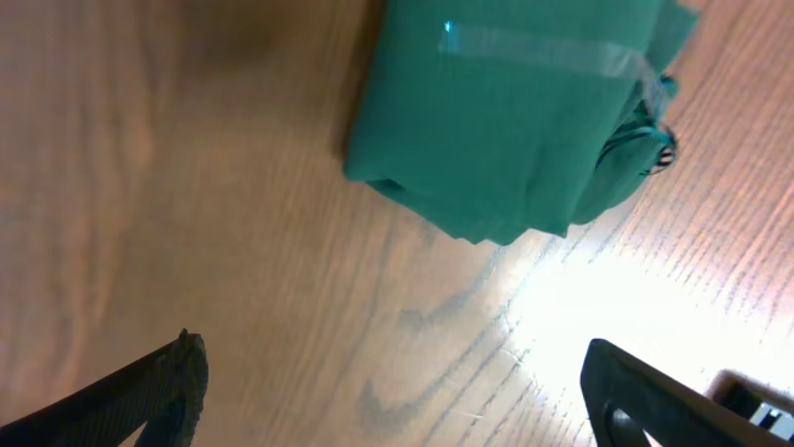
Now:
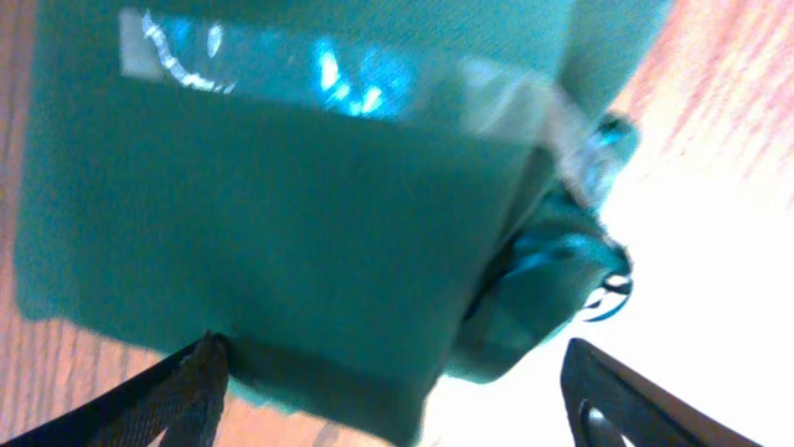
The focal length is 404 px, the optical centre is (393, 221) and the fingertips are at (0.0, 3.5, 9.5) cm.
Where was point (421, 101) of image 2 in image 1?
[586, 62]
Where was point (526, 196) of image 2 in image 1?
[626, 106]
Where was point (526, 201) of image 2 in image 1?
[626, 108]
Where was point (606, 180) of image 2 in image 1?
[662, 106]
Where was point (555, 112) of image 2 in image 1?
[644, 69]
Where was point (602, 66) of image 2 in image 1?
[664, 50]
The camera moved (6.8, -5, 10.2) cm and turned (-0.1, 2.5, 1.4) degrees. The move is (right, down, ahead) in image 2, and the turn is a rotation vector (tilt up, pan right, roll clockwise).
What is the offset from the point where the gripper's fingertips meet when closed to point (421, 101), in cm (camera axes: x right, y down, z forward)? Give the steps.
Match in image 1: (586, 62)
Lens distortion: small
With the camera's turn undone = (586, 62) rotated by (0.1, -2.5, -1.4) degrees = (561, 60)
Parallax in x = 561 - 421 = 140 px
Pixels from centre = 561 - 393 = 168 px
Depth = (focal length × move right - pixels from centre × move ahead) / parallax = (404 × 6.8 - 168 × 10.2) / 140 = (2747.2 - 1713.6) / 140 = 1033.6 / 140 = 7.4 cm
Right of the camera = (x - centre x) × depth / focal length = (421 - 393) × 7.4 / 404 = 0.5 cm
Down from the camera = (y - centre y) × depth / focal length = (101 - 221) × 7.4 / 404 = -2.2 cm
Offset = (right, down, depth) - fingertips = (0.5, -2.2, 7.4) - (0.0, 3.5, 9.5) = (0.5, -5.7, -2.1) cm
Would the fingertips close on that exact spot? no
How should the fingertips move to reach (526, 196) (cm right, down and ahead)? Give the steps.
Match in image 1: (626, 106)
Lens distortion: small
With the camera's turn undone = (626, 106) rotated by (0.1, -2.5, -1.4) degrees = (600, 103)
Parallax in y = 103 - 196 = -93 px
Pixels from centre = 103 - 221 = -118 px
Depth = (focal length × move down - pixels from centre × move ahead) / parallax = (404 × (-5) - (-118) × 10.2) / (-93) = (-2020 - (-1203.6)) / (-93) = -816.4 / (-93) = 8.8 cm
Right of the camera = (x - centre x) × depth / focal length = (526 - 393) × 8.8 / 404 = 2.9 cm
Down from the camera = (y - centre y) × depth / focal length = (196 - 221) × 8.8 / 404 = -0.5 cm
Offset = (right, down, depth) - fingertips = (2.9, -0.5, 8.8) - (0.0, 3.5, 9.5) = (2.9, -4.0, -0.7) cm
Would the fingertips close on that exact spot? no
